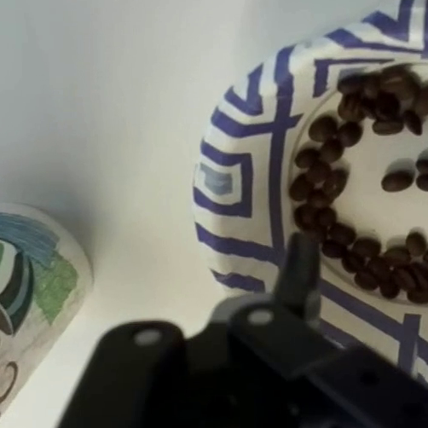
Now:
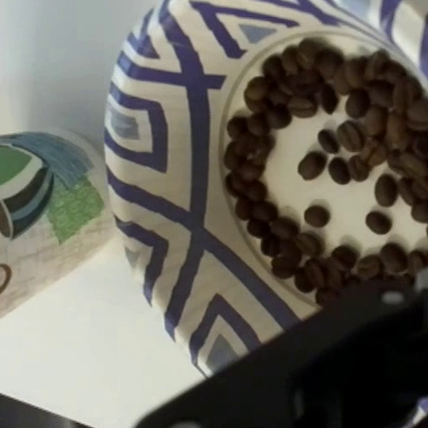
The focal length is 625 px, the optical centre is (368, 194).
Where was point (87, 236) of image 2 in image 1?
[69, 309]
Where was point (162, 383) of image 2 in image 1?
hidden
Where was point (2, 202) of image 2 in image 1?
out of view
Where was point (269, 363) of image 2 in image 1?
on the gripper
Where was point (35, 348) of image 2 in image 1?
out of view
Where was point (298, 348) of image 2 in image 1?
on the gripper
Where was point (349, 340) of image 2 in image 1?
on the gripper
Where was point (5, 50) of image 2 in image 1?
out of view
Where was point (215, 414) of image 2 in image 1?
on the gripper
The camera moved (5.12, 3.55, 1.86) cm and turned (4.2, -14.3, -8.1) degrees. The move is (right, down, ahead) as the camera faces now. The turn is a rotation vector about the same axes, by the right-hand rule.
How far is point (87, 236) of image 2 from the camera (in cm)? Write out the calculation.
Match in image 1: (69, 309)
Lens distortion: small
With the camera's turn undone = (69, 309) rotated by (-4.2, 14.3, 8.1) degrees = (226, 315)
Disparity in x = 226 − 87 = 139 px
Pixels from centre = 226 − 368 = -142 px
Depth = (focal length × move right − pixels from centre × move ahead) / disparity = (625 × 5.12 − (-142) × 1.86) / 139 = (3200 − (-264.12)) / 139 = 3464.12 / 139 = 24.9 cm
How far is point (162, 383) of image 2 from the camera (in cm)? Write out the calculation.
Match in image 1: hidden, so can't triangulate
Estimated depth ≈ 30.0 cm
